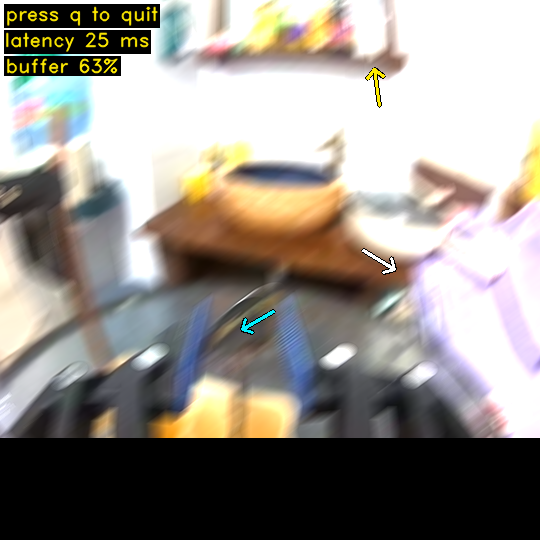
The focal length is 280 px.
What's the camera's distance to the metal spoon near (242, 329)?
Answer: 11.8 centimetres
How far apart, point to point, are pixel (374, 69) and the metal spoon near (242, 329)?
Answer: 102.6 centimetres
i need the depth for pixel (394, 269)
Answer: 62.2 centimetres
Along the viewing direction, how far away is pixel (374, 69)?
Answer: 85.2 centimetres
